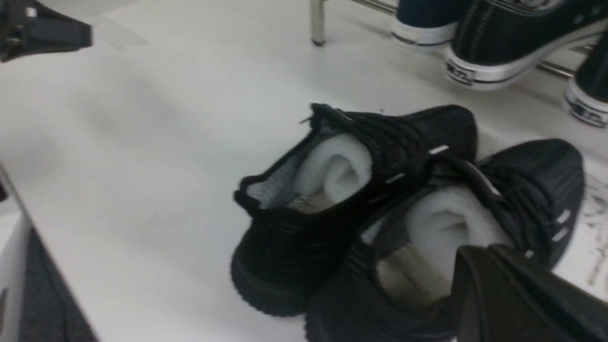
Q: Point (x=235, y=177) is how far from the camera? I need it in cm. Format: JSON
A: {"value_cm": 44.6}
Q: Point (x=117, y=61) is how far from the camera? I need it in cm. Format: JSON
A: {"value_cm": 65.6}
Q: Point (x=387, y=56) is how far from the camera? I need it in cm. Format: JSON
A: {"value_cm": 61.6}
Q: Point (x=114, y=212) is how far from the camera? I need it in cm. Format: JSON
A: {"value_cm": 42.0}
